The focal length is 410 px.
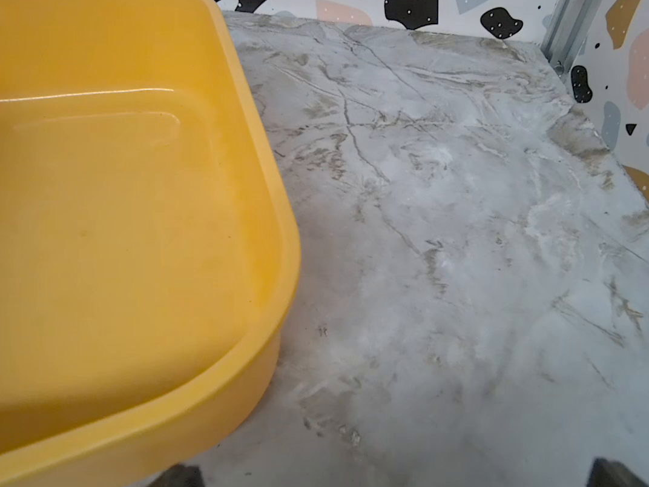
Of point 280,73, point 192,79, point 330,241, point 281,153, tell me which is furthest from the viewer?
point 280,73

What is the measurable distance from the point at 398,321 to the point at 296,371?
0.167 feet

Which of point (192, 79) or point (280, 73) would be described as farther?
point (280, 73)

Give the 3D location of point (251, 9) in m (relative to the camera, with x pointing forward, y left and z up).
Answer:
(0.410, 0.064, 0.206)

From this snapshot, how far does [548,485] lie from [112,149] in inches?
10.78

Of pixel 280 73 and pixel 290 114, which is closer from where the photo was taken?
pixel 290 114

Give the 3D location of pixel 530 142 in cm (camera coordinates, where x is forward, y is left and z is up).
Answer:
(28.1, -15.4, 7.0)

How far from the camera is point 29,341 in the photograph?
18.4cm

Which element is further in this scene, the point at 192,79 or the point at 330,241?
the point at 192,79

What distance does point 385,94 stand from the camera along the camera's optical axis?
31.0 cm

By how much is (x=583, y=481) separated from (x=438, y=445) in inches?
2.35

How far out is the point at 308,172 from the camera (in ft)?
0.826

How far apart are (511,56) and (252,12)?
9.80 inches

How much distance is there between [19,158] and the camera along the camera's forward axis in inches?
10.02

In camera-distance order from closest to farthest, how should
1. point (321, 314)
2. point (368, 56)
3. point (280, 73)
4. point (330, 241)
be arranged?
point (321, 314) < point (330, 241) < point (280, 73) < point (368, 56)

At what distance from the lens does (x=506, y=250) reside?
0.710ft

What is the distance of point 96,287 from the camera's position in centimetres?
19.9

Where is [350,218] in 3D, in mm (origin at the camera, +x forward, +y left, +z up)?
(229, -17, 13)

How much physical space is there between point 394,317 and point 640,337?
0.424 ft

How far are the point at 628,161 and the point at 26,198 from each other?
0.444 metres

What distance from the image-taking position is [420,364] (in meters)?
0.175

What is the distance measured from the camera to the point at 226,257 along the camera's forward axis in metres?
0.210

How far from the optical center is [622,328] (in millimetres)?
185
